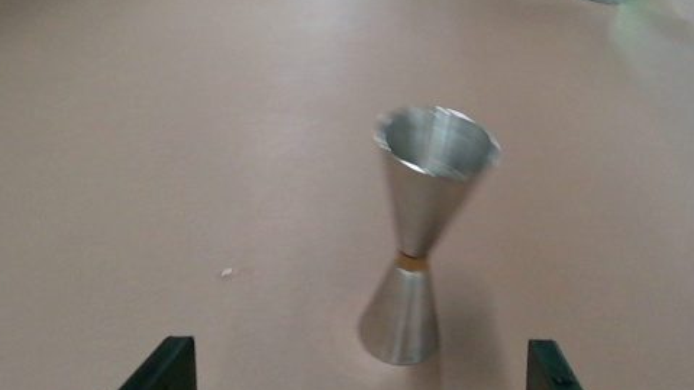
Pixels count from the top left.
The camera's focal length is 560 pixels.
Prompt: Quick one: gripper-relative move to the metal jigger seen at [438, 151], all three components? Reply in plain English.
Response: 0.027 m right, 0.049 m up and 0.081 m forward in the hand's frame.

